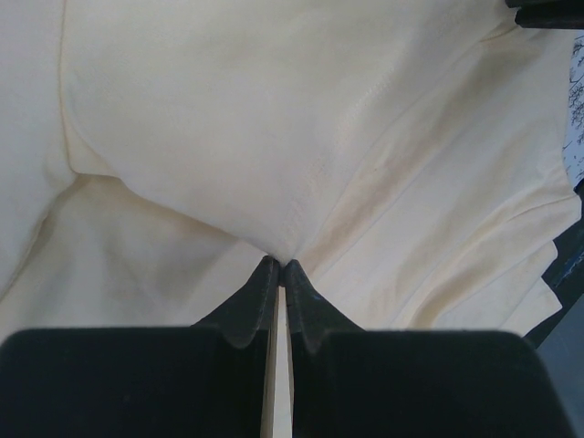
Between the spot at pixel column 307, row 202 and the spot at pixel column 94, row 210, the one that lies farther from the camera is the spot at pixel column 307, row 202.
Between the spot at pixel column 387, row 57 and the spot at pixel column 200, row 36, the one that lies farther from the camera is the spot at pixel column 387, row 57.
Between the spot at pixel column 138, row 15 and the spot at pixel column 199, row 263, the one that lies farther from the camera is the spot at pixel column 199, row 263.
The distance from the camera to the spot at pixel column 265, row 189 is 17.0cm.
The segment joining the spot at pixel column 200, row 36 and the spot at pixel column 387, row 57 has a length of 8.9cm.
